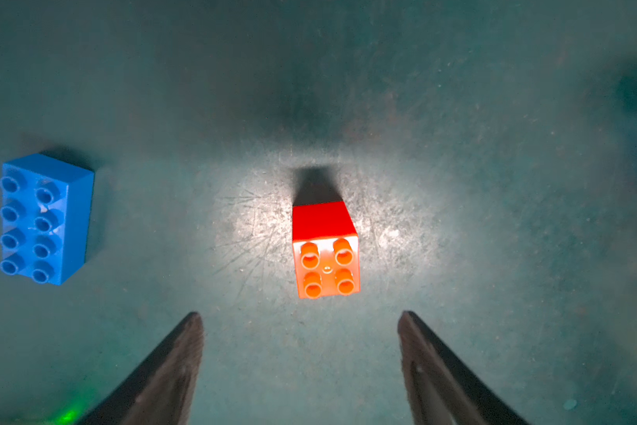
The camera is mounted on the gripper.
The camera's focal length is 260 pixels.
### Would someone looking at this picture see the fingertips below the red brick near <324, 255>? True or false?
True

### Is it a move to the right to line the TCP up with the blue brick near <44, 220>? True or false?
False

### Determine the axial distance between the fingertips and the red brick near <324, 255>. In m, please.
0.036

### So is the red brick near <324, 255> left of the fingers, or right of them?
right

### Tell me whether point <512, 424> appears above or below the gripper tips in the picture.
Below

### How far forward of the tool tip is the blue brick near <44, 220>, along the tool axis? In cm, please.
5.5

